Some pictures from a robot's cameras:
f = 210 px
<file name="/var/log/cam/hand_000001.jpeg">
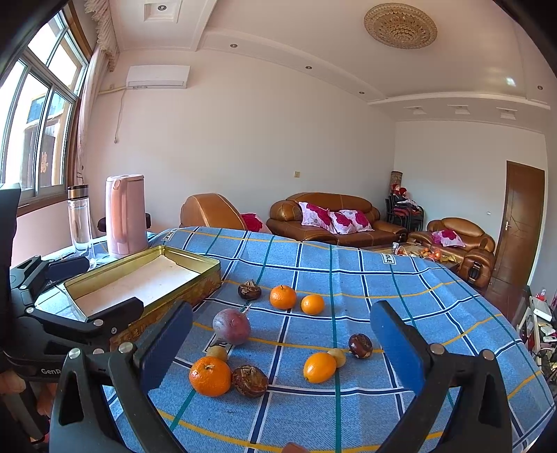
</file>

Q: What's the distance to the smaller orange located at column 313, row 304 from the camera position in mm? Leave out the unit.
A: 343
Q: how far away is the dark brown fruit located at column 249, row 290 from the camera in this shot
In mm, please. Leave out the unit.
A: 377
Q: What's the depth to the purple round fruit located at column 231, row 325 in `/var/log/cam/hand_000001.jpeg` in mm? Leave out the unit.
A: 247
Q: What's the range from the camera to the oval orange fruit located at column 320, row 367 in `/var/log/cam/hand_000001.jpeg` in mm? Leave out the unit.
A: 205
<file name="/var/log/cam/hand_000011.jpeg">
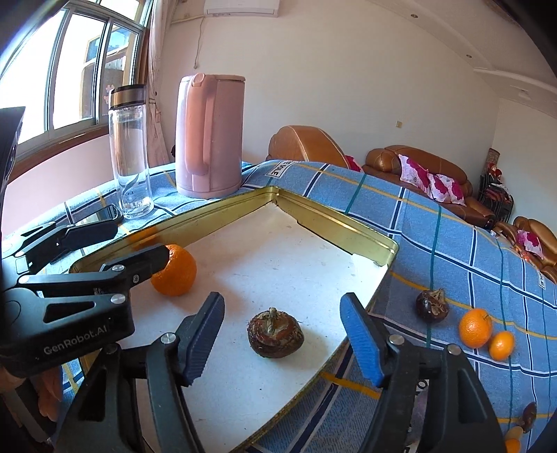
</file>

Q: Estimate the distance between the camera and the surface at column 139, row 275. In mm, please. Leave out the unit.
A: 99
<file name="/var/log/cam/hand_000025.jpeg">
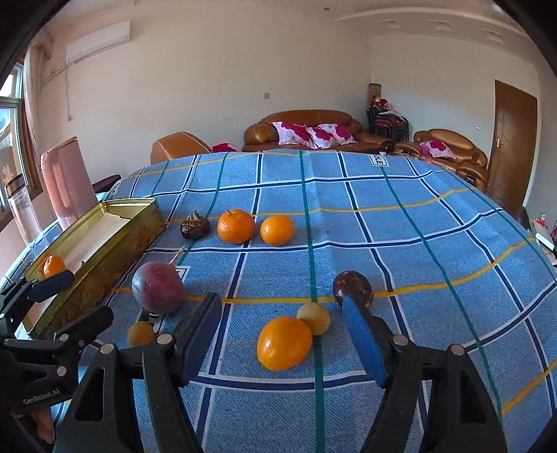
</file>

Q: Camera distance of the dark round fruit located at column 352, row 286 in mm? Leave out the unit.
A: 162
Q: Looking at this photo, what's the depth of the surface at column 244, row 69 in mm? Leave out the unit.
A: 2056
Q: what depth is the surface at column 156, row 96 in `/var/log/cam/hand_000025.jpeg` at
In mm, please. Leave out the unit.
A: 1682
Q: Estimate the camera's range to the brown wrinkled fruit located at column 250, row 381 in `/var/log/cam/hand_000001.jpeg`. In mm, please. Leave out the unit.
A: 181
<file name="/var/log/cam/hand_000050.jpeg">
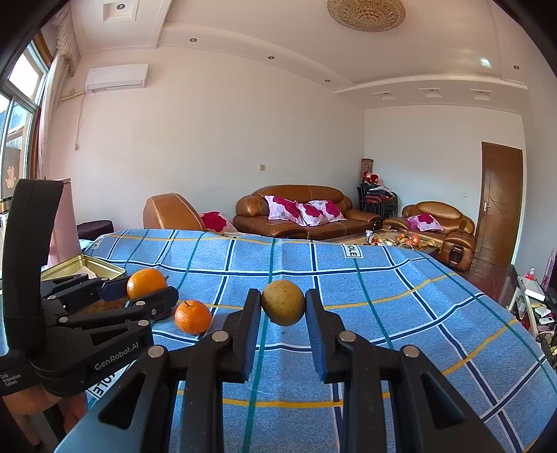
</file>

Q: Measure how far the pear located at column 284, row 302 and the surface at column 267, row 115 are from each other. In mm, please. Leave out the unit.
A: 3188
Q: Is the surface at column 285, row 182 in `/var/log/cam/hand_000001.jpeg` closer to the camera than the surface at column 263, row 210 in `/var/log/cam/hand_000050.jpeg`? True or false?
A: False.
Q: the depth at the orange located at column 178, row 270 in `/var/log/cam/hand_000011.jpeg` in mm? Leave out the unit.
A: 162
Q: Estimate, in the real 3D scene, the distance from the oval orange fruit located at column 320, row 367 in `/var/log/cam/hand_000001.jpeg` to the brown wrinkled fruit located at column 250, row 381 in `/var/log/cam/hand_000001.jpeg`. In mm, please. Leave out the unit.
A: 78
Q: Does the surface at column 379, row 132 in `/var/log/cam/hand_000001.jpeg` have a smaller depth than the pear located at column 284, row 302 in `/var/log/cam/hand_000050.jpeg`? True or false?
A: False.
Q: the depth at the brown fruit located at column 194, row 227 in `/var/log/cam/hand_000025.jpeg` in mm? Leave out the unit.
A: 269
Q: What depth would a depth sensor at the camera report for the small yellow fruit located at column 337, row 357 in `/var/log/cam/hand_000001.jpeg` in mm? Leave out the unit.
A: 226
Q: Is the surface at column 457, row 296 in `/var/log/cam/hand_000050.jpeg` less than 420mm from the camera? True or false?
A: True.
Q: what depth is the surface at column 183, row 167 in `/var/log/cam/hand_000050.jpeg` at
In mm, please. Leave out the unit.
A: 2286
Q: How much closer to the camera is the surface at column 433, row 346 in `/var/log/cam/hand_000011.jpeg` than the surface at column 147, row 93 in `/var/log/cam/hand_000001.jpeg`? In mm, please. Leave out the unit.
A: 1594
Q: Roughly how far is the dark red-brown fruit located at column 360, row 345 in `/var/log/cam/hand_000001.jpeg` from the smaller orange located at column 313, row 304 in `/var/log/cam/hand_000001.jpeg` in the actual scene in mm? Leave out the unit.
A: 118
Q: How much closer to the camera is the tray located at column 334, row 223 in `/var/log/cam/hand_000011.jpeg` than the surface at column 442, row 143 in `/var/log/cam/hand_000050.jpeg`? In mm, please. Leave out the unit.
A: 2490
